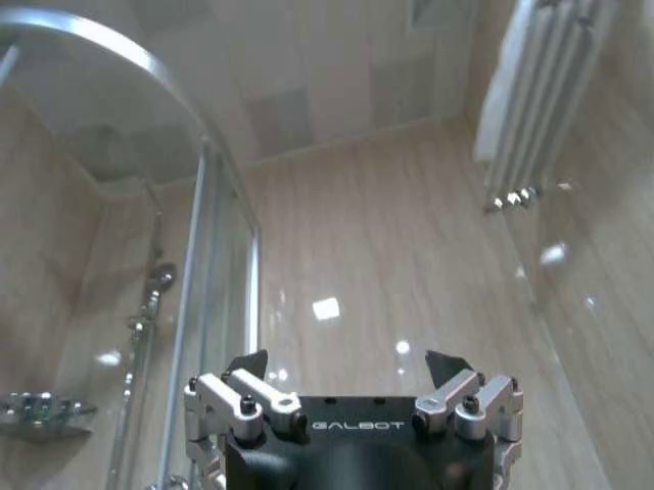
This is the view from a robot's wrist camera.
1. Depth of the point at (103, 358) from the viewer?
1.31 m
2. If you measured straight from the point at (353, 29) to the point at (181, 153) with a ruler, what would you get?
0.90 m
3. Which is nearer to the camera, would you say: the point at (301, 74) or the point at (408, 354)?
the point at (408, 354)
